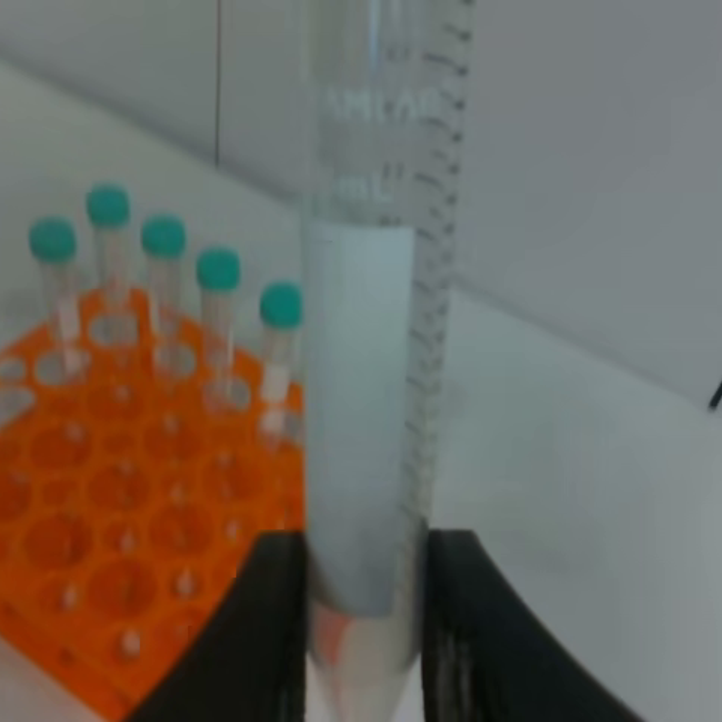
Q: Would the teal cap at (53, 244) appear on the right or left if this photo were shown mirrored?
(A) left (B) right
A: (B)
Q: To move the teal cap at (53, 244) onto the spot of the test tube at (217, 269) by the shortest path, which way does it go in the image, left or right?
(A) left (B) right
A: (B)
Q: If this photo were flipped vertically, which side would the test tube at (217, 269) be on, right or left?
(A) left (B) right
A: (A)
